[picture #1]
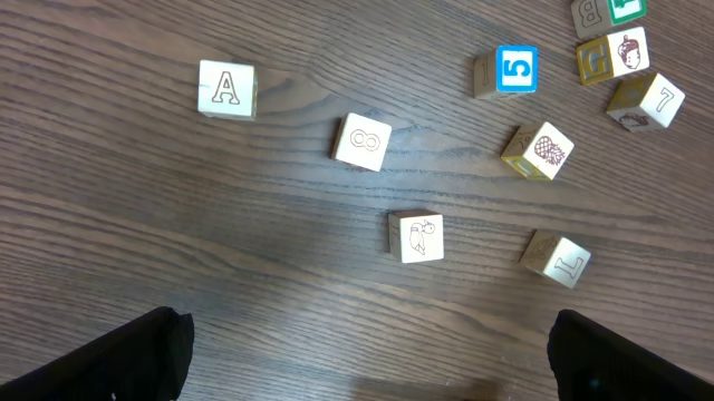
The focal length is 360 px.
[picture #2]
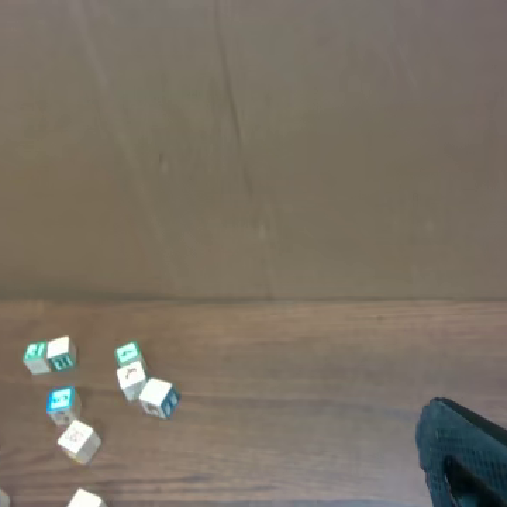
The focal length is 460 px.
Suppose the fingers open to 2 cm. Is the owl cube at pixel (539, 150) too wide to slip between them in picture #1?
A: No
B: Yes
B: Yes
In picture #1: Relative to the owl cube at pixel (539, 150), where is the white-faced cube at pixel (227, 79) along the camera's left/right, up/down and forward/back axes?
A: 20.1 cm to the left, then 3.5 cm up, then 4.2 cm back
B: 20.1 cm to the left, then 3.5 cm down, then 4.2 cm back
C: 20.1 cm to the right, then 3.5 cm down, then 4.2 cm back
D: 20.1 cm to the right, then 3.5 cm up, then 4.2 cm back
A: 20.1 cm to the left, then 3.5 cm up, then 4.2 cm back
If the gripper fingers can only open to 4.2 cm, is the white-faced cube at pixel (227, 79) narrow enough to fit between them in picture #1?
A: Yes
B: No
A: Yes
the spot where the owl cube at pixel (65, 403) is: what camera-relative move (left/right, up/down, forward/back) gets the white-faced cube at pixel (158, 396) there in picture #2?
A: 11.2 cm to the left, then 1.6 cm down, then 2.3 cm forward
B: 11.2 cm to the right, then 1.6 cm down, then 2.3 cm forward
A: 11.2 cm to the left, then 1.6 cm down, then 2.3 cm forward
